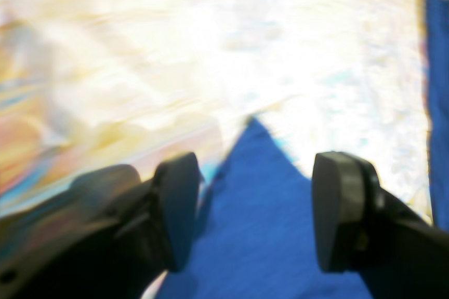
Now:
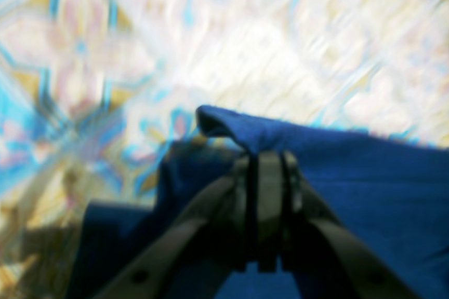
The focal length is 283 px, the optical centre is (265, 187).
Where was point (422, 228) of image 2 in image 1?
out of view
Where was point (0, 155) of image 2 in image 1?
out of view
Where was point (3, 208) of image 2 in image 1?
out of view
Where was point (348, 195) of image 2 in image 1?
out of view
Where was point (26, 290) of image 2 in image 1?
out of view
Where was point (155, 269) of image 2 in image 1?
on the gripper
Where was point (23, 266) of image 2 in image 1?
out of view
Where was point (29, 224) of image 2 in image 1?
out of view
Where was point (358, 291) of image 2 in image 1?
on the gripper
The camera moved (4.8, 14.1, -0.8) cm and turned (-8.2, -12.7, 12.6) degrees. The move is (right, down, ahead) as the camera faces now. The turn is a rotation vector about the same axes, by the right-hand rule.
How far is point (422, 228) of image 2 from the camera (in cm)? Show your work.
Same point in image 1: out of view, so can't triangulate
Depth by eye ≈ 26.9 cm
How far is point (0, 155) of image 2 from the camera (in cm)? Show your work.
Same point in image 1: out of view, so can't triangulate
Depth by eye ≈ 15.7 cm
